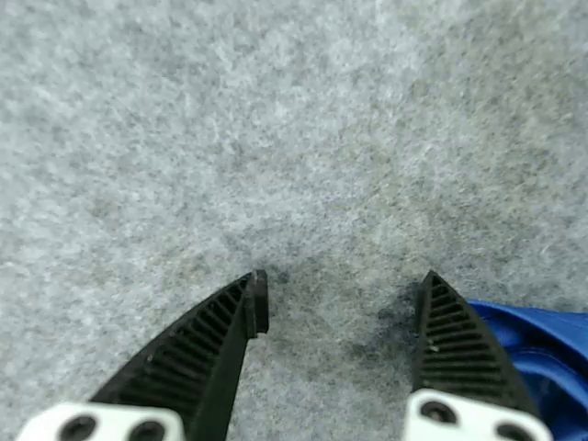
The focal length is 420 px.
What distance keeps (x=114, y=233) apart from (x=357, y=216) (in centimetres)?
6.7

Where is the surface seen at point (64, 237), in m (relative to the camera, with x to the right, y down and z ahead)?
(-0.059, 0.006, 0.113)

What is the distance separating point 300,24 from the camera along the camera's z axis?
100 millimetres

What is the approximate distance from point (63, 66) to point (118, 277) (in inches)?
2.19

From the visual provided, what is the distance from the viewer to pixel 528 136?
0.113 meters

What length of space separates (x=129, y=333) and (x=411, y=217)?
0.088m

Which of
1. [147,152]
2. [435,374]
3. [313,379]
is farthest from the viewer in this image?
[313,379]

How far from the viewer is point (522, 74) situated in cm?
10.8

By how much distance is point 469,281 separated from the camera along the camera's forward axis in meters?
0.126

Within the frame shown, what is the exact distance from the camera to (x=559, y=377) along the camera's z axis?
0.105 m

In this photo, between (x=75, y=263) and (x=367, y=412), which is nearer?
(x=75, y=263)

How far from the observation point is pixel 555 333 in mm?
103

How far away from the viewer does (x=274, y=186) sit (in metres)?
0.112

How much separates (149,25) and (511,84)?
9.1 centimetres

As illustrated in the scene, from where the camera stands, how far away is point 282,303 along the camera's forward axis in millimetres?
123

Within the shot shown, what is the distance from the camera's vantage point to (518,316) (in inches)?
4.39

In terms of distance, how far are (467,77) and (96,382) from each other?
13.6cm

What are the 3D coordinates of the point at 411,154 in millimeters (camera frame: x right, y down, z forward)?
(34, -16, 112)

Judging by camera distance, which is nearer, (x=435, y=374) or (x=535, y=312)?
(x=435, y=374)

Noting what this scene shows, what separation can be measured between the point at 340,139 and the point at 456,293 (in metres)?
0.049

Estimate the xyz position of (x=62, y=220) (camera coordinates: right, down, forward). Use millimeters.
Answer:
(-59, 2, 111)

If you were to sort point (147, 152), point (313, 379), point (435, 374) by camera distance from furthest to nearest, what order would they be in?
point (313, 379), point (147, 152), point (435, 374)
